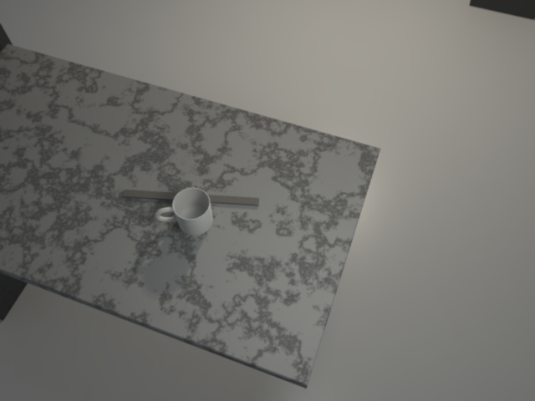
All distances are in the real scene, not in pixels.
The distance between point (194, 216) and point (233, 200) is 8.8 cm.
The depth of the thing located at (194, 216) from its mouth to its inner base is 6.5 cm.
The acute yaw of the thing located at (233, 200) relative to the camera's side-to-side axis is 4 deg.
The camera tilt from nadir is 31 deg.
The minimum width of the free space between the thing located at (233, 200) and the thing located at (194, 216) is 0.8 cm.
